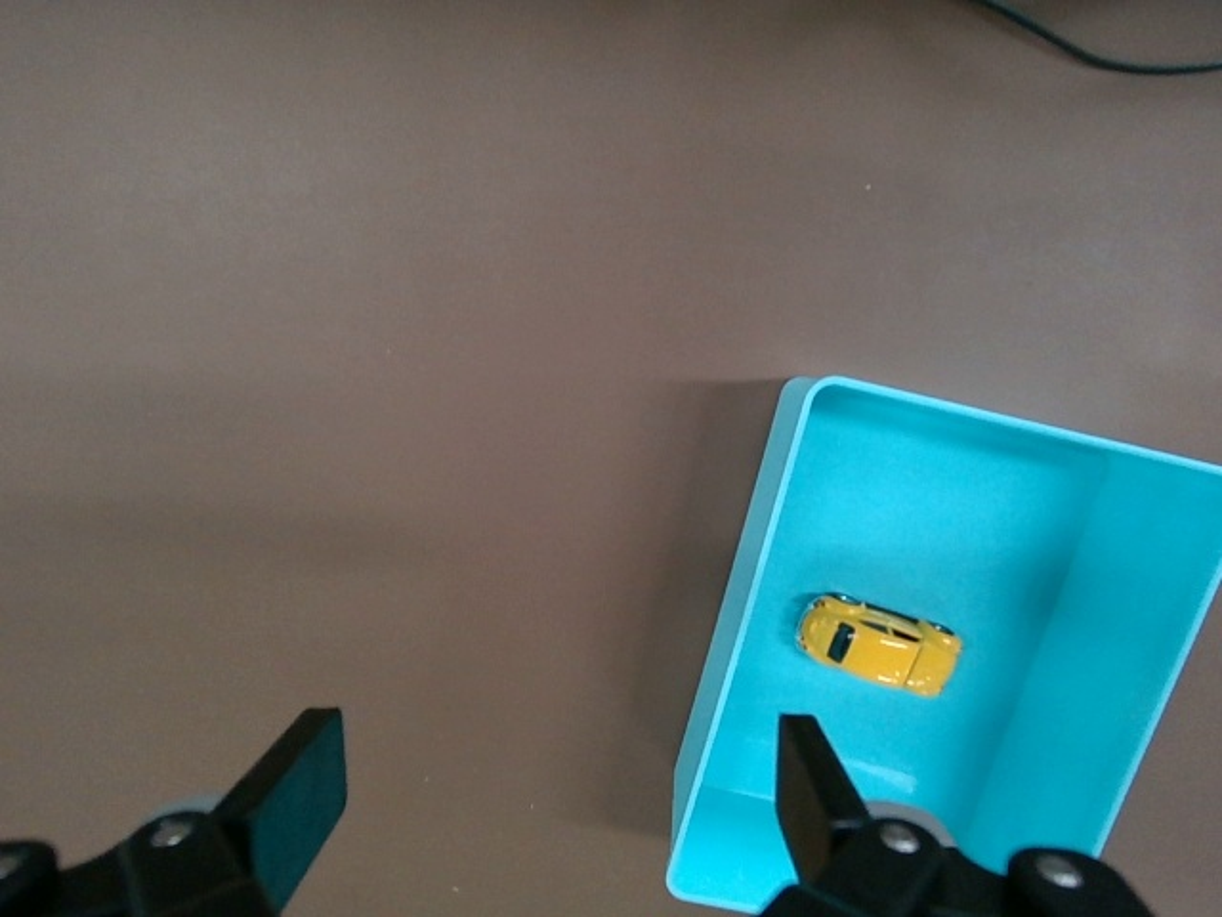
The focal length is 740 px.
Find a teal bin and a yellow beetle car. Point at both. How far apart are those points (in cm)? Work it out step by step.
Teal bin: pixel (1066, 549), depth ≈ 48.5 cm
Yellow beetle car: pixel (850, 635), depth ≈ 46.9 cm
Difference across the image ≈ 15.7 cm
Depth difference = 48.5 − 46.9 = 1.6 cm
Straight-line distance = √(difference across the image² + depth difference²) = √(15.7² + 1.6²) = 15.8 cm
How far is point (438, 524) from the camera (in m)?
0.50
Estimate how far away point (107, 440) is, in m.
0.49
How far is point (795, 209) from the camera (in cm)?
45.1
